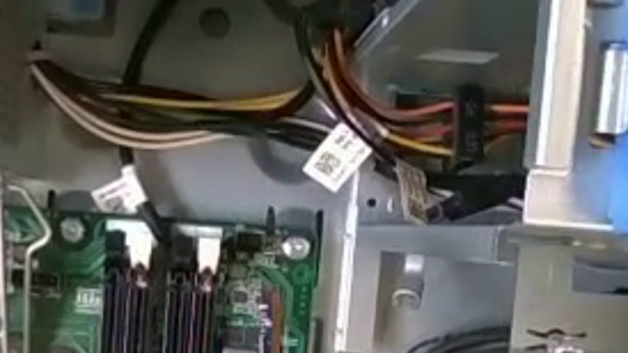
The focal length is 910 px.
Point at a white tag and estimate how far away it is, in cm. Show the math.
Location: (340, 152)
Edges: (317, 180), (357, 136)
Size in the image = sqrt((357 - 317)^2 + (180 - 136)^2) = 59 px
Physical size: about 1.7 cm
Distance from the camera = focal length * physical size / size in the image = 910 * 1.7 / 59 = 26.2 cm
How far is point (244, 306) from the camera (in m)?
0.294
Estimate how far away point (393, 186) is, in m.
0.295
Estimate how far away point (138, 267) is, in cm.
27.9
